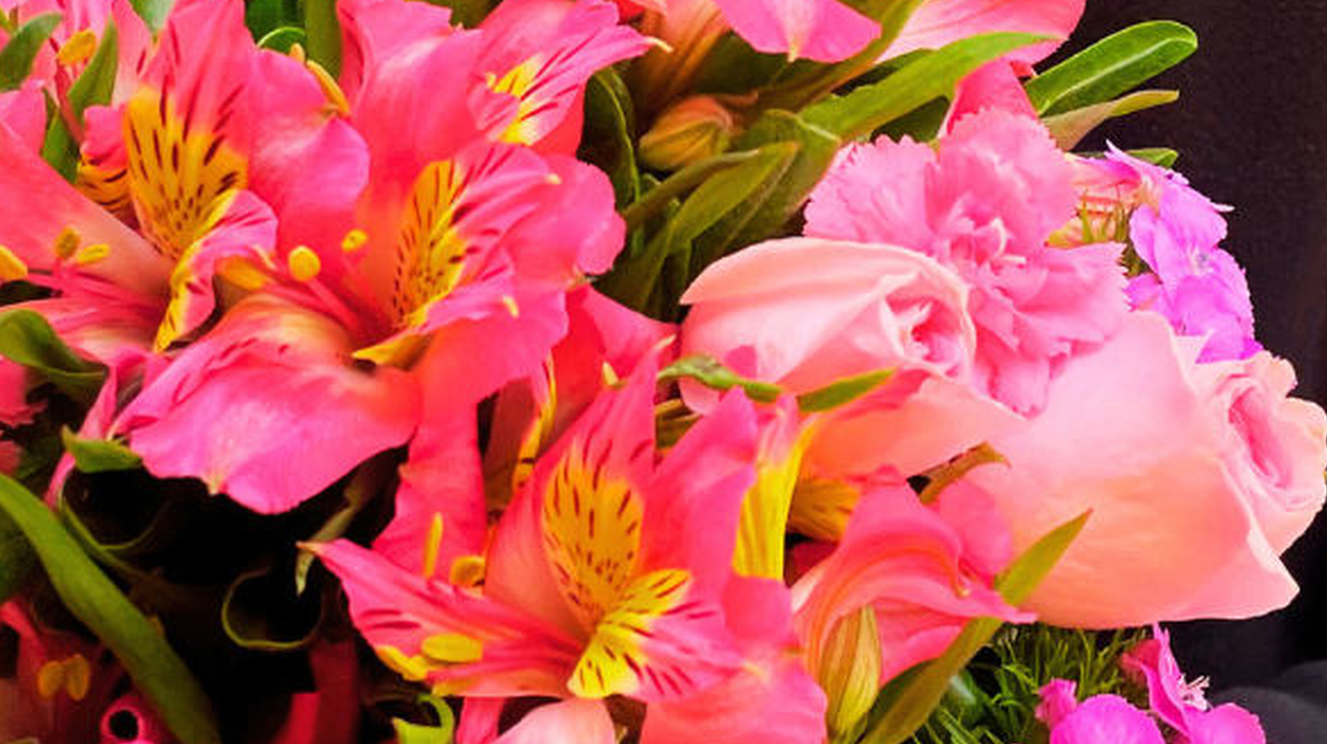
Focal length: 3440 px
How long is the pink alstroemeria flower at [399, 253] physically? Reply in plain English.

About 8.4 centimetres.

Determine the distance from the pink alstroemeria flower at [399, 253] to the flower bouquet at [356, 683]. Reply in plain English.

They're about 6.4 centimetres apart.

From this vantage point, how far off is the flower bouquet at [356, 683]? Reply in plain English.

50.4 centimetres from the camera.

